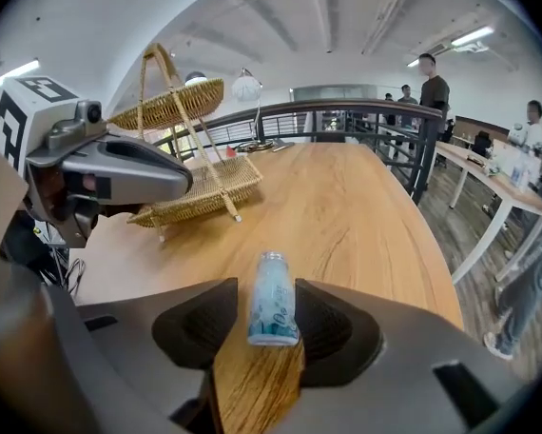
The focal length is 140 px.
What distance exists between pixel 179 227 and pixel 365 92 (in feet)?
25.737

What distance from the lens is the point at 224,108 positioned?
5.869m

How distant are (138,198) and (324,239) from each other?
0.208 m

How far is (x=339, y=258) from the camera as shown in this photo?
0.160 metres

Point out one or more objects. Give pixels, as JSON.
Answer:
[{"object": "small clear bottle", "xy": [272, 300]}]

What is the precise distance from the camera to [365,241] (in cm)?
17.3

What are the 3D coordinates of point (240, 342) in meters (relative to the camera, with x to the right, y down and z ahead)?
(-0.025, 0.109, 0.102)

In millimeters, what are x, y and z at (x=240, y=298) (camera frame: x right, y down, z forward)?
(-31, 84, 137)

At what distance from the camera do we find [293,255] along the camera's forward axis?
173 millimetres

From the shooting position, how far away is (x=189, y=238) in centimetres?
21.9

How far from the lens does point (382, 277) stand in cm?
13.0

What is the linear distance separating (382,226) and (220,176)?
0.382 metres

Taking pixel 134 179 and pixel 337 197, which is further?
pixel 337 197

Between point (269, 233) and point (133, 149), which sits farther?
point (269, 233)

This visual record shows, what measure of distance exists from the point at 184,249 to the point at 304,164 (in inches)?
15.78

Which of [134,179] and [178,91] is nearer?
[134,179]

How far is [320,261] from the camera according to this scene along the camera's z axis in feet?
0.529

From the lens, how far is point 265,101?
18.328ft
